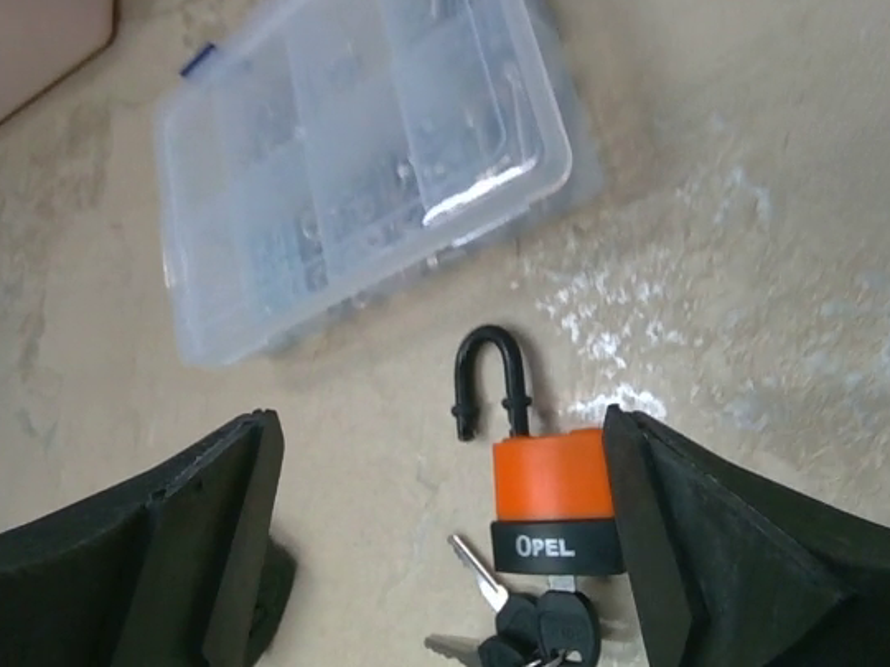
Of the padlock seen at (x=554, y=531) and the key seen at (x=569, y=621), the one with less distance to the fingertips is the padlock.
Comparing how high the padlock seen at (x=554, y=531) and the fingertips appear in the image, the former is lower.
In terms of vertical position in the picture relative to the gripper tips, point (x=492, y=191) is further up.
